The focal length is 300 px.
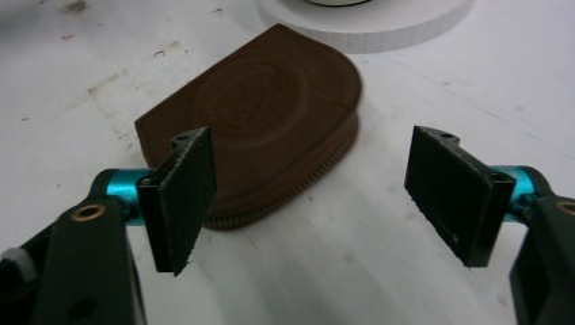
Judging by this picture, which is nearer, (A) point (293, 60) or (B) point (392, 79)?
(A) point (293, 60)

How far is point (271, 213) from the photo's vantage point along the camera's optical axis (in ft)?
0.449

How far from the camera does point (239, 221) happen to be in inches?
4.90

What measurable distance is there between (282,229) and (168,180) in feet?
0.222

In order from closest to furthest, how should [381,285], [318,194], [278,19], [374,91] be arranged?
[381,285] < [318,194] < [374,91] < [278,19]

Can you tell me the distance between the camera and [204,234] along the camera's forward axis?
0.135m

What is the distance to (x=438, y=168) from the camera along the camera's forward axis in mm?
90

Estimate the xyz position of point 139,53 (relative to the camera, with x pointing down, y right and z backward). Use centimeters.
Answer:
(-8.5, -11.5, -22.8)

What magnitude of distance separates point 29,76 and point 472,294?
32.0 centimetres

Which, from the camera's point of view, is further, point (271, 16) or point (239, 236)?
point (271, 16)

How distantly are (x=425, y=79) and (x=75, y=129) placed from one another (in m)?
0.220

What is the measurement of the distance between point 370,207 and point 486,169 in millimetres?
61

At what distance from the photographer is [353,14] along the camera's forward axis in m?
0.196

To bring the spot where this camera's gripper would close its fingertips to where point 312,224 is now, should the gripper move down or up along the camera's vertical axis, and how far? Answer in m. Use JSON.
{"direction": "down", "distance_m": 0.021}

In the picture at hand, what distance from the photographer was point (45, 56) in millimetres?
245

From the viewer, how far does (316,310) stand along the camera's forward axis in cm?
11.2

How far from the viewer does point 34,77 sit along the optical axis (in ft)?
0.751

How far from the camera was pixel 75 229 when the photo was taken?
62 millimetres

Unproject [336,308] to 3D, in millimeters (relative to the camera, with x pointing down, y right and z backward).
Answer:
(56, 19, -112)

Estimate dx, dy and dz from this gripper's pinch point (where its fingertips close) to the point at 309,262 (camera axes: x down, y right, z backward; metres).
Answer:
(0.035, 0.001, -0.010)

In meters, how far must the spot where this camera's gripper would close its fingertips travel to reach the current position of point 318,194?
0.029

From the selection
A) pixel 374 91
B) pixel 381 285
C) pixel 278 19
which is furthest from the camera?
pixel 278 19

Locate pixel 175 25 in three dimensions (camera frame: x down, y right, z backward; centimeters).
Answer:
(-11.4, -9.3, -24.4)

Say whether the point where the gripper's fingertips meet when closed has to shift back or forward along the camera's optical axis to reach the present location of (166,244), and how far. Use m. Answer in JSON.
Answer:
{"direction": "back", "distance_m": 0.036}

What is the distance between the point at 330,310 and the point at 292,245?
2.9 centimetres

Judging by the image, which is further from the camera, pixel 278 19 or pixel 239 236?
pixel 278 19

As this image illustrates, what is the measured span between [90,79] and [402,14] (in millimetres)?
225
